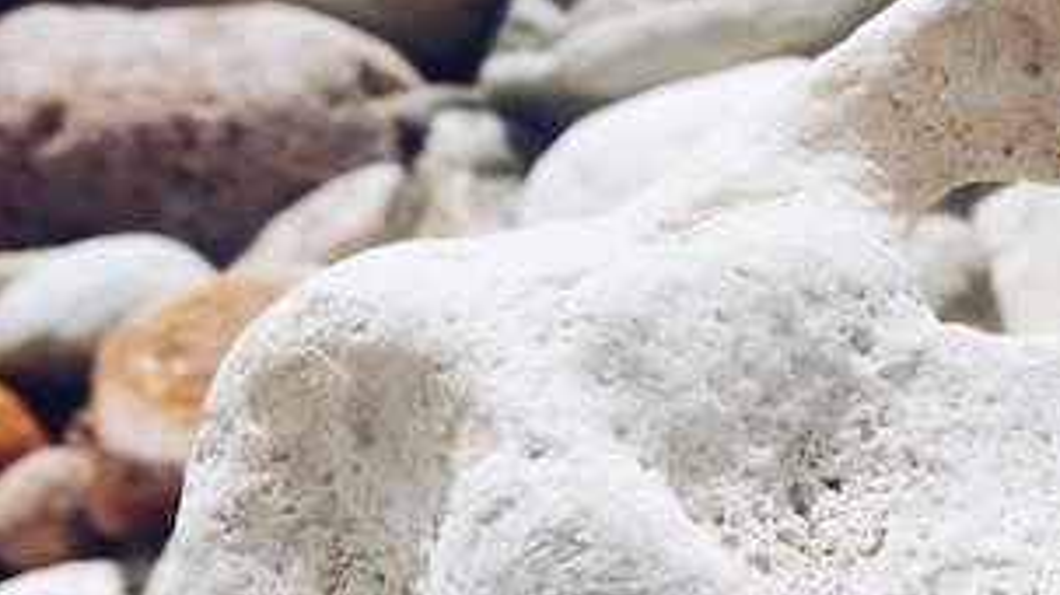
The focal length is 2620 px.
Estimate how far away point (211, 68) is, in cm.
46.3
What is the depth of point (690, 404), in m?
0.242
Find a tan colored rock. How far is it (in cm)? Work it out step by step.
Pixel: (162, 397)
Edge pixels: (99, 530), (222, 274)
Size in pixels = √((222 − 99)² + (530 − 274)²) = 284 px
Actual size ≈ 4.2 cm
Depth = focal length × actual size / size in pixels = 2620 × 4.2 / 284 = 38.7 cm
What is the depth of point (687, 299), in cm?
24.5
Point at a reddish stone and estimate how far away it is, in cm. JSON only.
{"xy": [162, 120], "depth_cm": 45.5}
